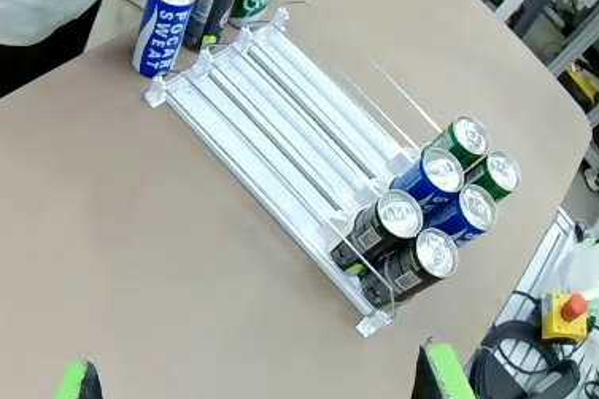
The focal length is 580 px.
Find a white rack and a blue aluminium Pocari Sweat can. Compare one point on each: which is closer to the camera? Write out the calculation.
White rack: at (302, 135), depth ≈ 70.6 cm
Blue aluminium Pocari Sweat can: at (432, 182), depth ≈ 55.6 cm
Depths: 55.6 < 70.6
Closer: blue aluminium Pocari Sweat can
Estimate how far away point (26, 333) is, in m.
0.53
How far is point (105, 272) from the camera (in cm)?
57.2
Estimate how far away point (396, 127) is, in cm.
76.5
